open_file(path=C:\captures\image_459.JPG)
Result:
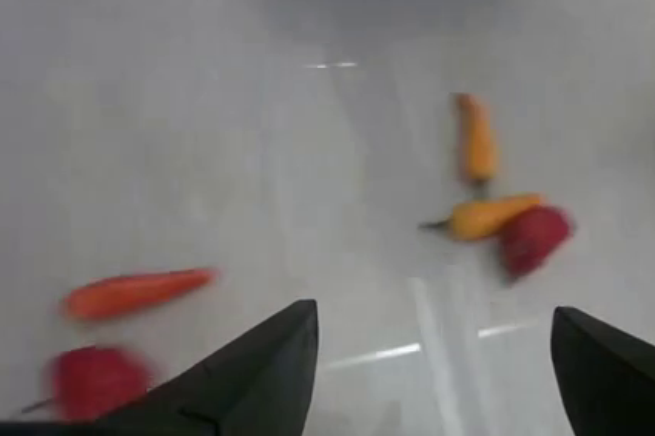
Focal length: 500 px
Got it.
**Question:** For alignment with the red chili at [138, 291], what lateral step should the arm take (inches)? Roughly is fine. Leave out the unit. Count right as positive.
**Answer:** -5

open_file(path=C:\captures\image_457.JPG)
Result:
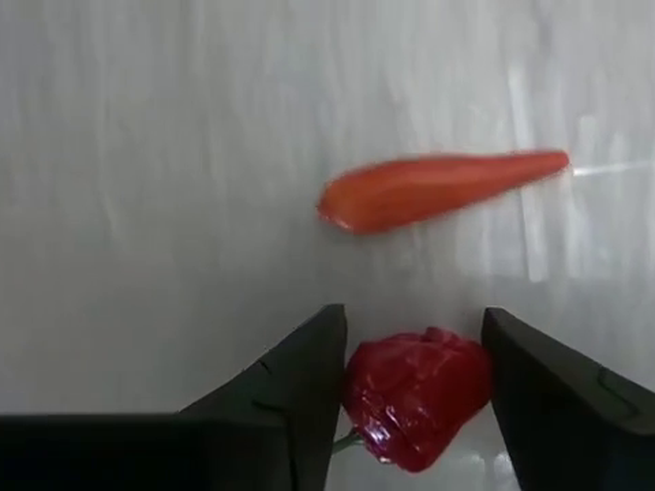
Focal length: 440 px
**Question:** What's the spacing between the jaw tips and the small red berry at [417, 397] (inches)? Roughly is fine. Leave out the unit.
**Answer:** 1

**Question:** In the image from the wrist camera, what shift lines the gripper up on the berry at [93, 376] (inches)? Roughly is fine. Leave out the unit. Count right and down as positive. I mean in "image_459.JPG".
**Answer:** -5, 2

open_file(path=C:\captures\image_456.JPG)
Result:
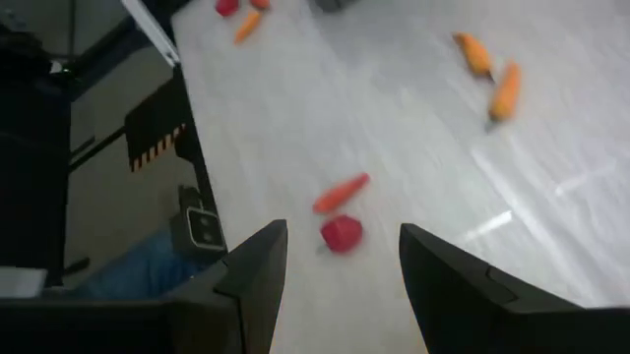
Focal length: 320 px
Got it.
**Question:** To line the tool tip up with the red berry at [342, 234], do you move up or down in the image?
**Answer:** down

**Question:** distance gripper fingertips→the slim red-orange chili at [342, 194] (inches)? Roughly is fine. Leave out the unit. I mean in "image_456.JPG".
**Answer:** 7

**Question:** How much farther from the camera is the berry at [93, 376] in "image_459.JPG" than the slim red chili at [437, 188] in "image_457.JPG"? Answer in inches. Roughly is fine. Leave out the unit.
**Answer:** 3

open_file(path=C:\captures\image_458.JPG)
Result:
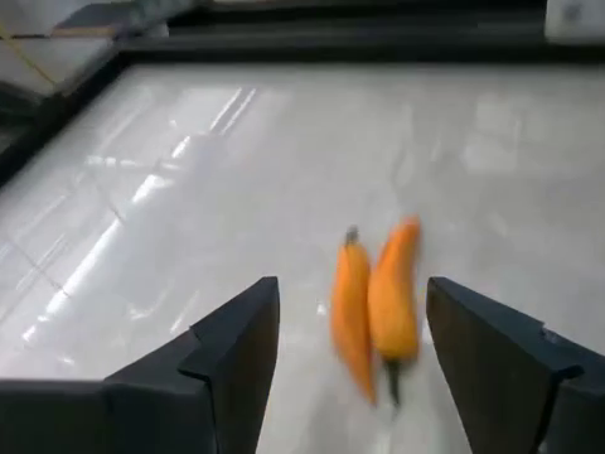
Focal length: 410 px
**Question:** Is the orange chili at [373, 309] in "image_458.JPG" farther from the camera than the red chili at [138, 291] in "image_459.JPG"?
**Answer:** no

